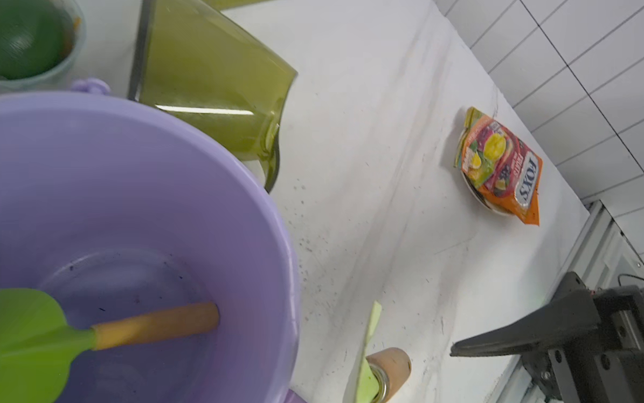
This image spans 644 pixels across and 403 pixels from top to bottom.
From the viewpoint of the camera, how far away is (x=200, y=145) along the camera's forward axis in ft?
0.69

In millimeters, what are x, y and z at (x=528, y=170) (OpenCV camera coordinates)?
(316, -43, 552)

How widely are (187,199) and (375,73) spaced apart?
0.40 m

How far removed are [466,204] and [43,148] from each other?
1.654 ft

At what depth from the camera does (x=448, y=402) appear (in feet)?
1.36

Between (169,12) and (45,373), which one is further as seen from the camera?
(169,12)

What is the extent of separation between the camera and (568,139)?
0.67 m

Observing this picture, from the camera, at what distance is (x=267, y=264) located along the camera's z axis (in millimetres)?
218

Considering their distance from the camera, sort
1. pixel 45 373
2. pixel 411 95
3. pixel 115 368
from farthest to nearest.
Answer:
pixel 411 95
pixel 115 368
pixel 45 373

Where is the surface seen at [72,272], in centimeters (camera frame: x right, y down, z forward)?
(-21.1, 5.8, 31.0)

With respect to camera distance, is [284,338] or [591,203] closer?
[284,338]

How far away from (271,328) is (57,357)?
0.14 metres

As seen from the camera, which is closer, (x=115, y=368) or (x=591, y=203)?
(x=115, y=368)

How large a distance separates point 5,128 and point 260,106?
20.3cm

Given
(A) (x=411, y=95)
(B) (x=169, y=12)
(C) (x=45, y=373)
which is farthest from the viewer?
(A) (x=411, y=95)

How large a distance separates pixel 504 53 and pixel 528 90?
3.06 inches

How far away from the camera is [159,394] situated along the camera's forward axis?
0.30 metres

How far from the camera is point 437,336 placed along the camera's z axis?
1.449ft

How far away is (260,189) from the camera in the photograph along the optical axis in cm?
21.3

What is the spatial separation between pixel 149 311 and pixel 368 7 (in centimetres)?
53.1

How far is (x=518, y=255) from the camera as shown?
21.72 inches

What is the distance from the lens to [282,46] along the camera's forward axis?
50.2 cm

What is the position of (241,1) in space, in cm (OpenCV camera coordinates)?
(-10.3, -24.1, 49.1)
